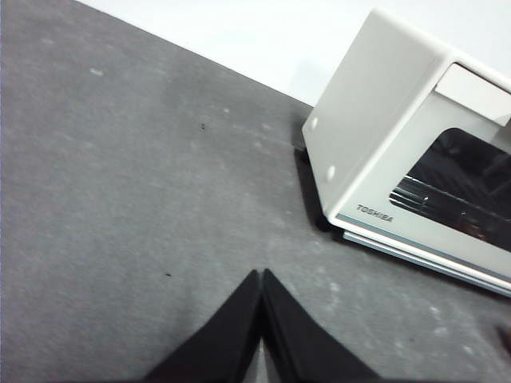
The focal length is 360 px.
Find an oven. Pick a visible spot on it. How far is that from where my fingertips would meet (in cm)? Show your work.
Where the fingertips would meet: at (264, 279), depth: about 12.3 cm
Oven: at (375, 128), depth: about 33.0 cm
Forward = object depth - fingertip depth = 33.0 - 12.3 = 20.7 cm
Right of the fingertips: about 10.2 cm
Down from the fingertips: about -8.7 cm
Distance = sqrt(forward^2 + right^2 + down^2) = sqrt(20.7^2 + 10.2^2 + (-8.7)^2) = 24.7 cm
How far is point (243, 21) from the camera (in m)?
0.64
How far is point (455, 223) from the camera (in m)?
0.37
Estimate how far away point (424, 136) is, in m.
0.31
